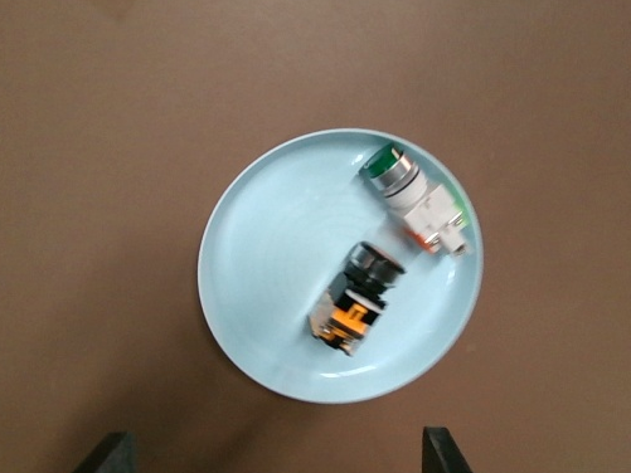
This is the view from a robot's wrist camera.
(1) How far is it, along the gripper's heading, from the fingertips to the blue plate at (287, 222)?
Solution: approx. 159 millimetres
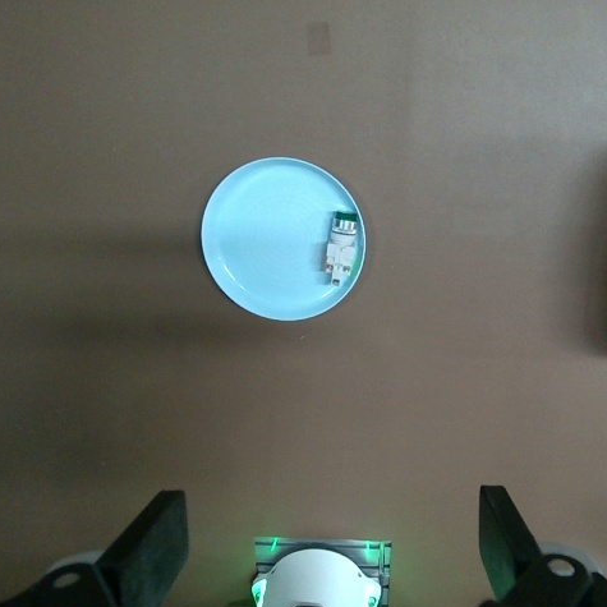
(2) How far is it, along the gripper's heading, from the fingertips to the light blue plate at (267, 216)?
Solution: approx. 411 millimetres
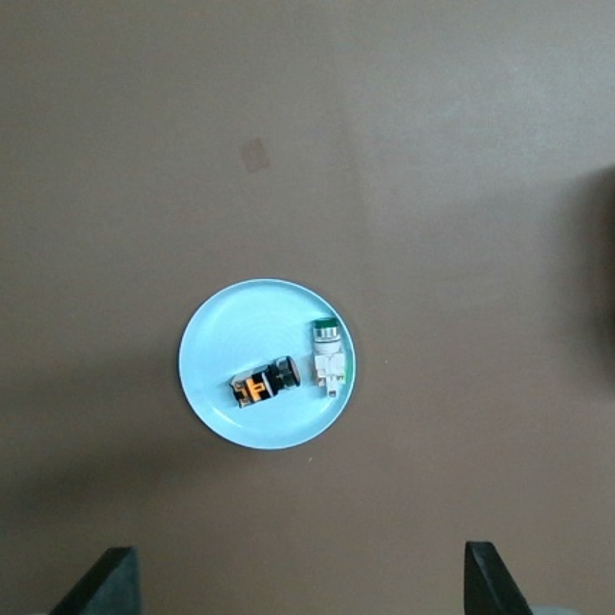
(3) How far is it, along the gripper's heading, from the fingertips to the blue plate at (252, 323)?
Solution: approx. 427 millimetres
